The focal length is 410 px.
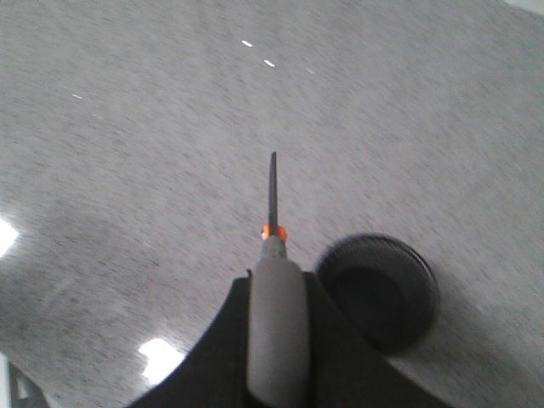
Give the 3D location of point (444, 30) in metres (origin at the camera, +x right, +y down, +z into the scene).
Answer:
(0.205, -0.200, 0.509)

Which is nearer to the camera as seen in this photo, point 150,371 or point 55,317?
point 150,371

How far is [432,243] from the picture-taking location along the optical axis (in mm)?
404

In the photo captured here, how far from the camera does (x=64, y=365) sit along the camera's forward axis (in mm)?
393

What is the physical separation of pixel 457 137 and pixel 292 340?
42.6 cm

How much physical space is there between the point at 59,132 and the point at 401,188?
406 millimetres

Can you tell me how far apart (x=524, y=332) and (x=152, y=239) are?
359 mm

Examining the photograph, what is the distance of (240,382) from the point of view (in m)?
0.068

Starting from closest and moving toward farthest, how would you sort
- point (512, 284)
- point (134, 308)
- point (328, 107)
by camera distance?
point (512, 284) → point (134, 308) → point (328, 107)

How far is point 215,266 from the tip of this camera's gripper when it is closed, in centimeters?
31.0

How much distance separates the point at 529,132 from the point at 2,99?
62.9 centimetres

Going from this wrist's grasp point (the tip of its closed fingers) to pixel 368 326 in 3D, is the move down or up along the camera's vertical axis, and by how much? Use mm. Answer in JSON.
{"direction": "down", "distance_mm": 83}

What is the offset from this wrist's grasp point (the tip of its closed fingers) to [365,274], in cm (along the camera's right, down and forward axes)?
(8.1, 4.1, 26.5)

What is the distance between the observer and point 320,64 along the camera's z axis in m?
0.510

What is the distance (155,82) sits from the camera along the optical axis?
527mm

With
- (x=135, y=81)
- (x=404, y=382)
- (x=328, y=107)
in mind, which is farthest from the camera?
(x=135, y=81)

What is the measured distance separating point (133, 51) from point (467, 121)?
421 millimetres

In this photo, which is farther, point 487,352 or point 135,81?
point 135,81

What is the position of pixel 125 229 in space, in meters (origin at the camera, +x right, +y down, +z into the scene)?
(-0.160, 0.037, 0.446)

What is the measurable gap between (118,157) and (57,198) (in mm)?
80

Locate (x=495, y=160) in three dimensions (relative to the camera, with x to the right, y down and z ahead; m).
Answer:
(0.227, -0.036, 0.432)

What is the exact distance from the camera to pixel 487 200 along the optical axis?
1.362 ft

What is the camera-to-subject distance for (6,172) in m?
0.494

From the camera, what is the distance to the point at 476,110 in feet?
1.502

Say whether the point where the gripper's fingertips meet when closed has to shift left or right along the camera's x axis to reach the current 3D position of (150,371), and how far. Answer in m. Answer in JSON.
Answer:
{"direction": "left", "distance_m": 0.114}

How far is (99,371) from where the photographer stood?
1.271 feet

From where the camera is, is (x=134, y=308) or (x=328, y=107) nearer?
(x=134, y=308)
